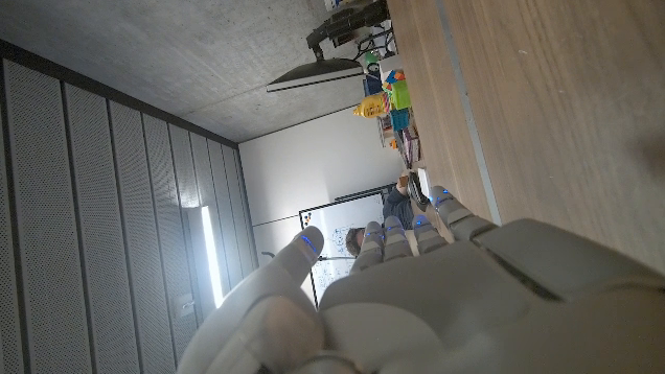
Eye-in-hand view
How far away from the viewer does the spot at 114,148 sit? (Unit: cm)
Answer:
141.7 cm
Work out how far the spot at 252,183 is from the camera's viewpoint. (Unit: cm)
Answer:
255.8 cm
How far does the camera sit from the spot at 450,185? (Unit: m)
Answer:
0.379 m
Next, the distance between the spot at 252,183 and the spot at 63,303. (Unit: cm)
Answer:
164.1 cm
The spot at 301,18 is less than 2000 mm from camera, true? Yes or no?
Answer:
yes
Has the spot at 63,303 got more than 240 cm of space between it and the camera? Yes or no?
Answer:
no
